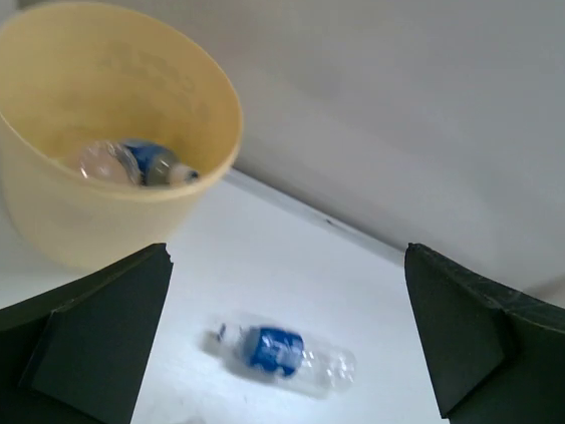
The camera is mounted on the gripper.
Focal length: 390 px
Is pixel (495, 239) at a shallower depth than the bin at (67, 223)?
No.
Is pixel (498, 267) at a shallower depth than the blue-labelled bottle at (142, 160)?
No.
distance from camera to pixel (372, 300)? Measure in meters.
Approx. 0.745 meters.
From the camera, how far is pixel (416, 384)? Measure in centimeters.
Approx. 70.1 centimeters.
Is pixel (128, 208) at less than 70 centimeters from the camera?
Yes.
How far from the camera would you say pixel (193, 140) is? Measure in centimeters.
Approx. 53.4 centimeters.
